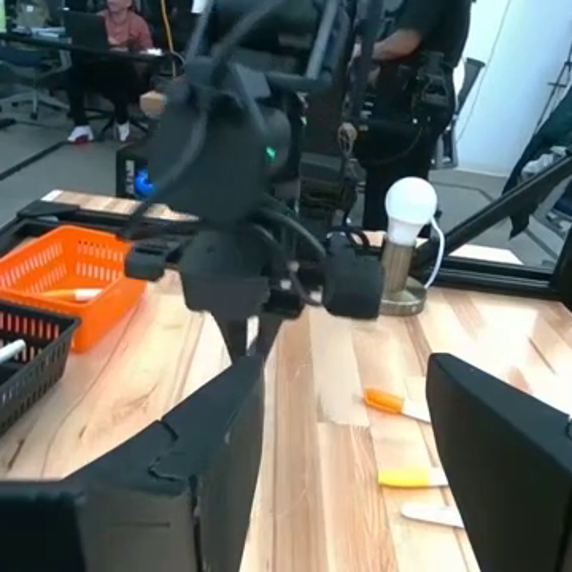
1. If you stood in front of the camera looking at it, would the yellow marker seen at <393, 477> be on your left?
yes
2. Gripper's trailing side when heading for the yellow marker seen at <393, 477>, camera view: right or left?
left
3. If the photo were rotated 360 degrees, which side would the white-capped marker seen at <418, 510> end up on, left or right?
right
